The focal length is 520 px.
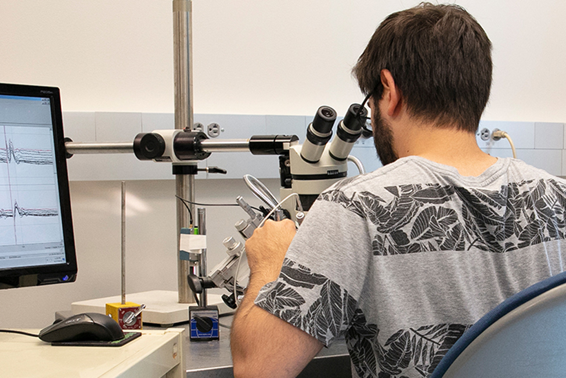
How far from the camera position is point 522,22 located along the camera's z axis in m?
2.35

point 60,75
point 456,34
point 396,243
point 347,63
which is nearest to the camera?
point 396,243

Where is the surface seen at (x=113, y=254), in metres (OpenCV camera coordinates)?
(-0.61, 0.23, 1.84)

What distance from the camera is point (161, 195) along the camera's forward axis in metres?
1.89

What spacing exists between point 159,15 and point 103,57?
0.82ft

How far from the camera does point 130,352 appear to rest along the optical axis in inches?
29.5

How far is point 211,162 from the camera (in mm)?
1921

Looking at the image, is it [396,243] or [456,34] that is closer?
[396,243]

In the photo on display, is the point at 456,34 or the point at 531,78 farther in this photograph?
the point at 531,78

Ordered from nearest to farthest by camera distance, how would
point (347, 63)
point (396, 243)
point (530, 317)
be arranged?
point (530, 317), point (396, 243), point (347, 63)

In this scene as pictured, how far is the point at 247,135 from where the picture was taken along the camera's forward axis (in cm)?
195

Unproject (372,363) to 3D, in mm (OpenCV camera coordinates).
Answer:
(134, 260, 773)

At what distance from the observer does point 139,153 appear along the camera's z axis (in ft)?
4.39

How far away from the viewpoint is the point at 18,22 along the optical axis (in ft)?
5.65

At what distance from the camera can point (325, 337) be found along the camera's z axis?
2.35 feet

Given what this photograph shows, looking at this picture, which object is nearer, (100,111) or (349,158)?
(349,158)

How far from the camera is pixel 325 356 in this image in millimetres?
1037

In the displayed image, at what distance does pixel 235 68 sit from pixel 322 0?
1.52 feet

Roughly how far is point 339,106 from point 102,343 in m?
1.53

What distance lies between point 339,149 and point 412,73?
0.31m

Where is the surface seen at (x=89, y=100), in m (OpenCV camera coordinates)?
(-0.67, -0.31, 1.79)

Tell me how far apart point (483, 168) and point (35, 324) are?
1.59 meters

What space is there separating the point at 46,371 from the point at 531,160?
225 centimetres
